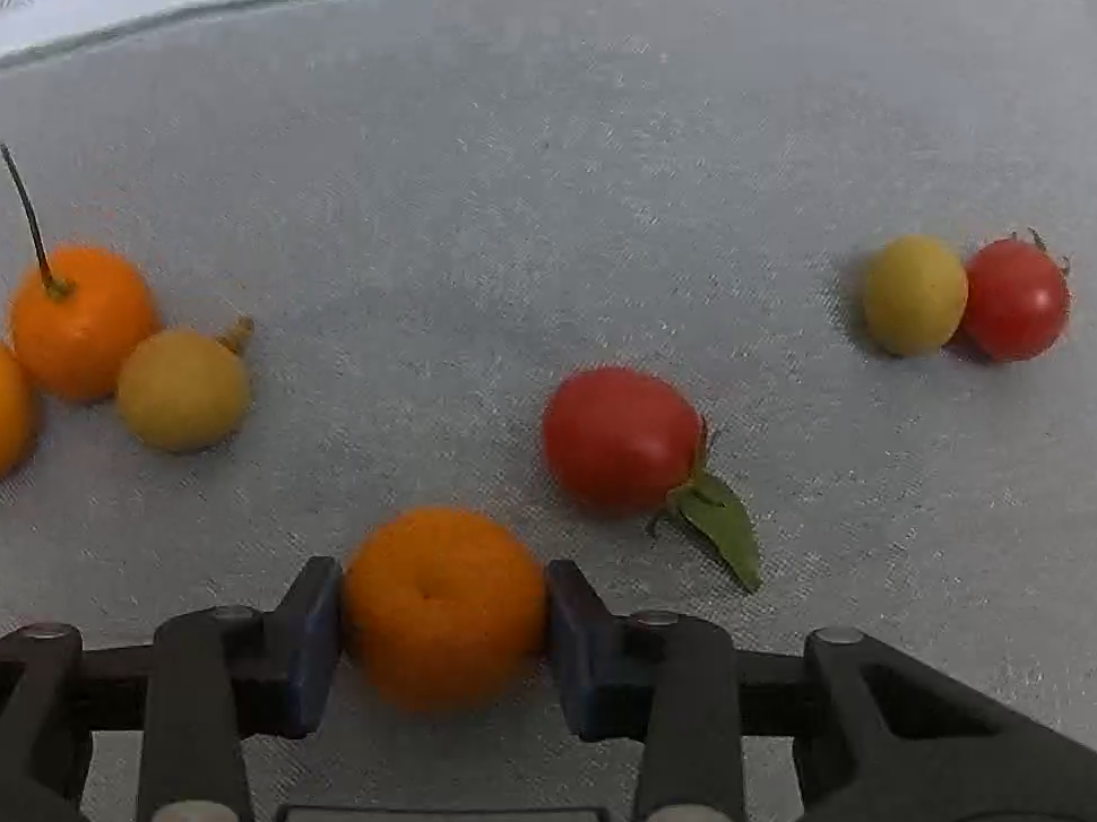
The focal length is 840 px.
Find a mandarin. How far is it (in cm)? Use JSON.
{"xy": [445, 606], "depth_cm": 12.5}
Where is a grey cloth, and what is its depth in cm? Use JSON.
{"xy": [471, 208], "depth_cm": 21.8}
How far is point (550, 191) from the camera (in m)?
0.219
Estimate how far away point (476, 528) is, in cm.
13.6
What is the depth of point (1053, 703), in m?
0.149
